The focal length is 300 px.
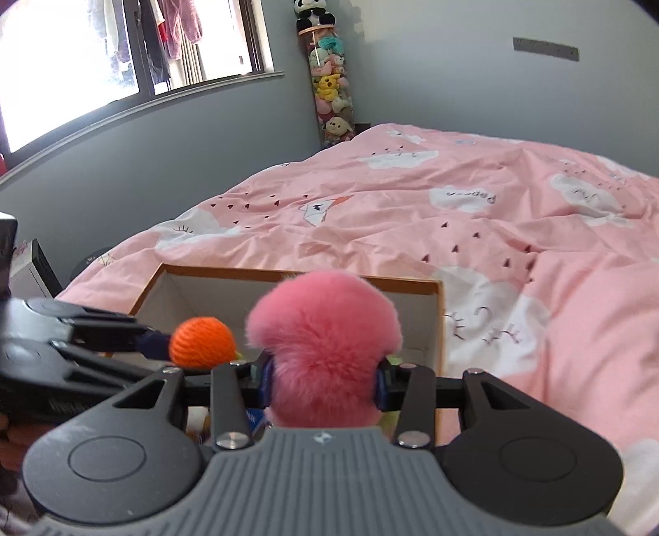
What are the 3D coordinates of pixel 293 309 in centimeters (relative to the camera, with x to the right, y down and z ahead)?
(-1.2, 1.2, 11.8)

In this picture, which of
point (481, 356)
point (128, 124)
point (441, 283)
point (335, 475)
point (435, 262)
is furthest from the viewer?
point (128, 124)

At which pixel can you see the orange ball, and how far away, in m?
(202, 341), 0.167 m

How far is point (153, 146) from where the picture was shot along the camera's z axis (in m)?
1.26

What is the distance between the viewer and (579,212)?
0.49 m

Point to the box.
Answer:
(436,325)

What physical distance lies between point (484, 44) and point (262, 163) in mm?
1633

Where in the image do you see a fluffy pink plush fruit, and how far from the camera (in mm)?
(325, 334), 110 mm

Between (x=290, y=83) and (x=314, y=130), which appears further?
(x=314, y=130)

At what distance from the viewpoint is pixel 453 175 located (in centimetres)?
64.9

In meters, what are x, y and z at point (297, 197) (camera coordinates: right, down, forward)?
(-0.063, -0.188, 0.703)

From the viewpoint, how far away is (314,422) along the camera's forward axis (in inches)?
4.02

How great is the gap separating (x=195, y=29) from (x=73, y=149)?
149.5 cm

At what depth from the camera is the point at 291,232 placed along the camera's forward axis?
0.52 metres

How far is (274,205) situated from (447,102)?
1628 millimetres

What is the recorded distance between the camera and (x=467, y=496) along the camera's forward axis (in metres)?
0.04

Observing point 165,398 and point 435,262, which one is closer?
point 165,398

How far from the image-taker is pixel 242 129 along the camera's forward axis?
165.5 cm

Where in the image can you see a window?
(123, 54)

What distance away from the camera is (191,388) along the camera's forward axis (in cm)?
8.3

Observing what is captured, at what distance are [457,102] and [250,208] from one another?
167.1cm
